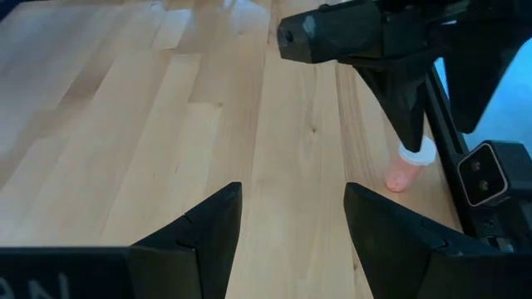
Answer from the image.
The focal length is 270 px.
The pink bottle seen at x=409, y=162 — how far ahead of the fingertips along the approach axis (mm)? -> 97
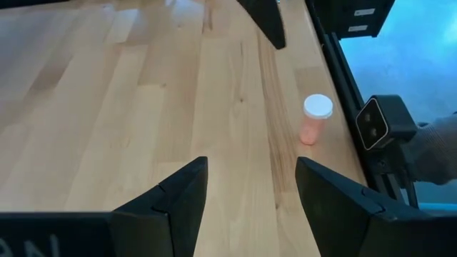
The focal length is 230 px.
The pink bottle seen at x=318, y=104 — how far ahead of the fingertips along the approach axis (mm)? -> 121
